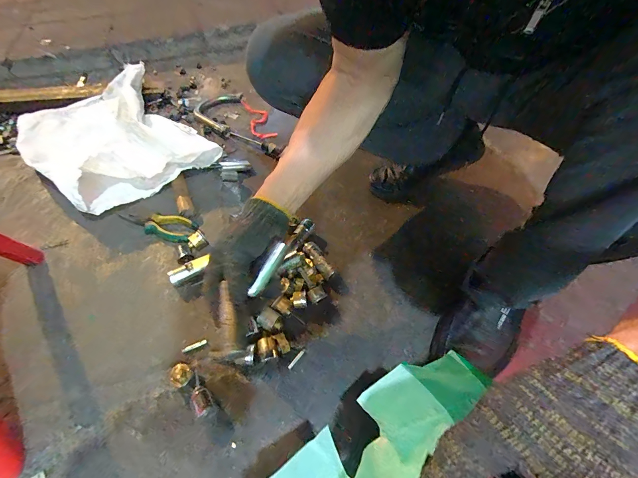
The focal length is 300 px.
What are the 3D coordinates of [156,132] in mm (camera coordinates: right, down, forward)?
(-368, -240, 689)

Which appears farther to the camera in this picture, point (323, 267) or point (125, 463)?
point (323, 267)

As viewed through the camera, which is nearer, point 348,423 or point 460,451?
point 460,451

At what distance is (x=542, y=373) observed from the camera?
163 millimetres

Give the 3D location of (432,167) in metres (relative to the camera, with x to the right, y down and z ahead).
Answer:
(0.235, -0.148, 0.635)

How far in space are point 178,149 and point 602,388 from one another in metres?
0.701

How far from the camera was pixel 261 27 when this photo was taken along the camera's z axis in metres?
1.132

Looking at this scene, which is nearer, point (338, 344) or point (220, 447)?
point (220, 447)

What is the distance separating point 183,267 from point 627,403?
521 millimetres

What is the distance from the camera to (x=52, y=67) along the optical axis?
1018 mm

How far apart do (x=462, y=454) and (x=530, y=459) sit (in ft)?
0.102

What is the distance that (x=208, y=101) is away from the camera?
95.4 cm

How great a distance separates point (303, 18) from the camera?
1.138 metres

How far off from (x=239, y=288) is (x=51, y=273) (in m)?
0.386

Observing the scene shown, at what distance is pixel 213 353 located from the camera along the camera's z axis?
449 mm

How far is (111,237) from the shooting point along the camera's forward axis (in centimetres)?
57.1

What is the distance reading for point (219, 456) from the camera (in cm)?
37.8

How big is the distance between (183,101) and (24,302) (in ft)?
2.316

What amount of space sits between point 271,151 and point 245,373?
522mm

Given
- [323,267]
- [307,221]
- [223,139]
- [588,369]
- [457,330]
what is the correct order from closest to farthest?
1. [588,369]
2. [457,330]
3. [323,267]
4. [307,221]
5. [223,139]

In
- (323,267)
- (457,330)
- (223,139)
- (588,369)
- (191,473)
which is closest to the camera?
(588,369)

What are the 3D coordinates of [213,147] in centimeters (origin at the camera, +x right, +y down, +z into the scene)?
(-22.6, -19.6, 65.5)

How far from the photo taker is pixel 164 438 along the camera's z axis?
1.283 ft
